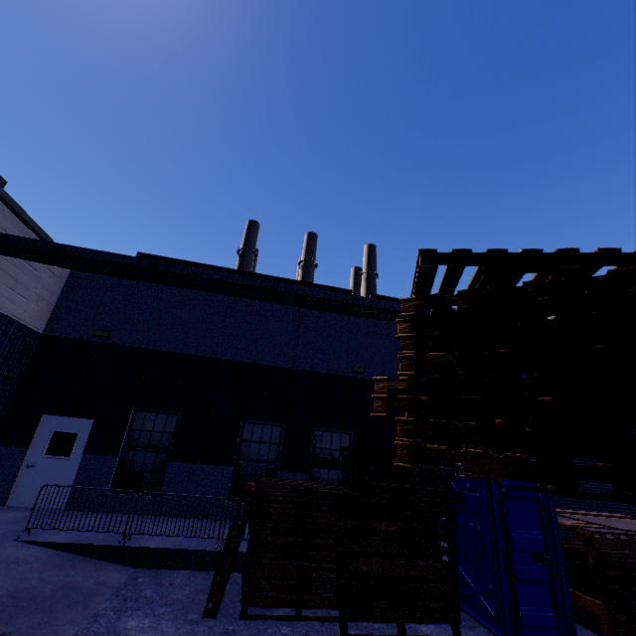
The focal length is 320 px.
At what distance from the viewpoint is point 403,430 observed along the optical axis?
3.06 meters

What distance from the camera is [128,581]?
19.9 feet

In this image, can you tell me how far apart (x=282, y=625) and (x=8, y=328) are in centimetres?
1053

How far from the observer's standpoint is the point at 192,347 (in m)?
11.5

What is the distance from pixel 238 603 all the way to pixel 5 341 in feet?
31.4

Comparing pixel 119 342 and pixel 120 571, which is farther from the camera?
pixel 119 342

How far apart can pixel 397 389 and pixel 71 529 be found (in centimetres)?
807

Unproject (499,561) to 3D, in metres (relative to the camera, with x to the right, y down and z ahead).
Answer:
(3.22, 4.33, 5.64)

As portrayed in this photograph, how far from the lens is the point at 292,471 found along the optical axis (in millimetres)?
10602

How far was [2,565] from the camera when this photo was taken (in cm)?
549

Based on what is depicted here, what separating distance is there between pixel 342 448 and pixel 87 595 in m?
5.39

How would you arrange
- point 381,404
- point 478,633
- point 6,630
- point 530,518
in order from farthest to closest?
point 530,518 > point 478,633 > point 6,630 > point 381,404

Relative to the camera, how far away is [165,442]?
10.4 m

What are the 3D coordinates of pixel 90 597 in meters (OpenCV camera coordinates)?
(-3.76, 4.64, 5.27)

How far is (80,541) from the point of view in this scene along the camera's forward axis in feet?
22.3

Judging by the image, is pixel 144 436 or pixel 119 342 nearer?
pixel 144 436

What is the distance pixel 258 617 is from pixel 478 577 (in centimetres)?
411

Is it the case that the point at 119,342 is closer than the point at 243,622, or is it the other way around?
the point at 243,622

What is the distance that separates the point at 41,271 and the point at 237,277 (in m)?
8.43

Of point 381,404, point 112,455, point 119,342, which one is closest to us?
point 381,404

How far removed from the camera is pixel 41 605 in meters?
4.75

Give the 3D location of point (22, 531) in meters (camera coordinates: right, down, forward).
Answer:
(-6.15, 4.43, 6.61)

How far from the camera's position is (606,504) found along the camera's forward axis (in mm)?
12625
